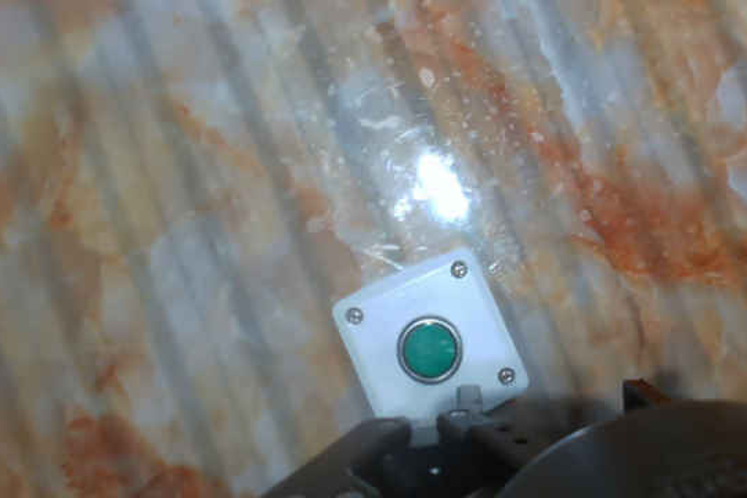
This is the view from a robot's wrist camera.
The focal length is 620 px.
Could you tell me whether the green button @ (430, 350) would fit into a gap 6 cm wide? Yes.
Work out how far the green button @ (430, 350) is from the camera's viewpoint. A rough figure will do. The estimated depth of the green button @ (430, 350) from the camera is 27 cm.
